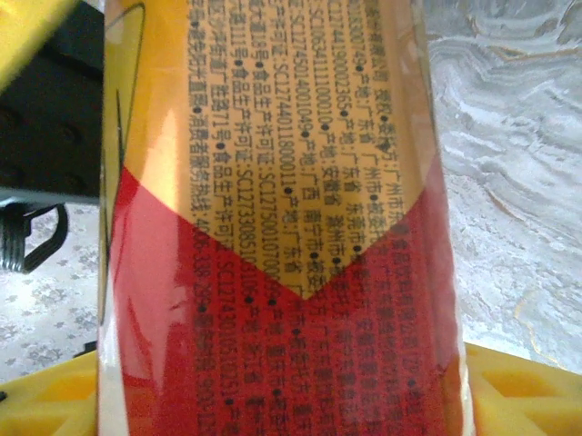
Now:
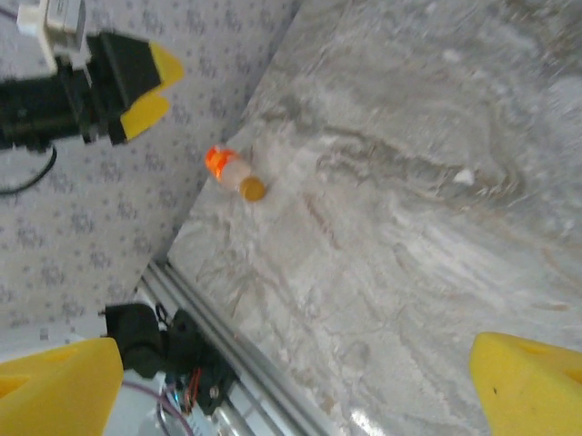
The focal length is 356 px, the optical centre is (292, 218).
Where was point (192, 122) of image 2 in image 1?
hidden
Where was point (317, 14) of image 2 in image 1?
out of view
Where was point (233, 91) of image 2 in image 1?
out of view
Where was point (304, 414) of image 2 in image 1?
out of view
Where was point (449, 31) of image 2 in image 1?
out of view
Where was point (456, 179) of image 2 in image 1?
out of view
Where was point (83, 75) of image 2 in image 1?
out of view
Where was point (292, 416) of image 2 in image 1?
out of view
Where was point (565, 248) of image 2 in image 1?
out of view
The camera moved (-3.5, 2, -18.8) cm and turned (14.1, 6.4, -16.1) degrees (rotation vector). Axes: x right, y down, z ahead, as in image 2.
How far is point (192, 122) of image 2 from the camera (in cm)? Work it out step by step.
Same point in image 1: hidden, so can't triangulate
Depth by eye ≈ 76.7 cm
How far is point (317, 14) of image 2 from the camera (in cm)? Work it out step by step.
Same point in image 1: out of view, so can't triangulate
Depth by eye ≈ 71.5 cm
